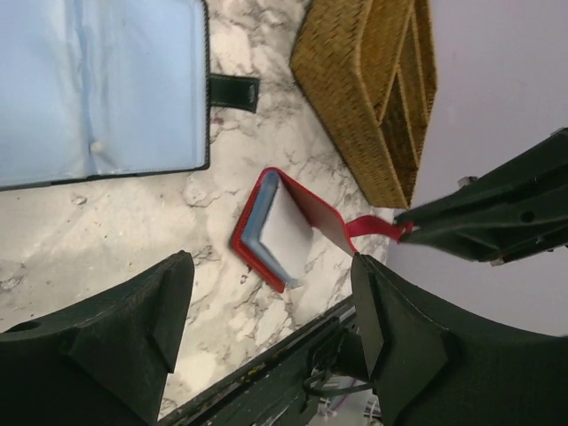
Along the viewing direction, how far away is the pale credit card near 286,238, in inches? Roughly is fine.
12 in
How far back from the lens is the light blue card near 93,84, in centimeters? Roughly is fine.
16 cm
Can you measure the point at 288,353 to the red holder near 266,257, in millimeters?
166 mm
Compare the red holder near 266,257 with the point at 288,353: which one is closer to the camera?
the red holder near 266,257
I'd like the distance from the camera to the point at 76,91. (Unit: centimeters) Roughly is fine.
16 cm
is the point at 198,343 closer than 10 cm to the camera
no
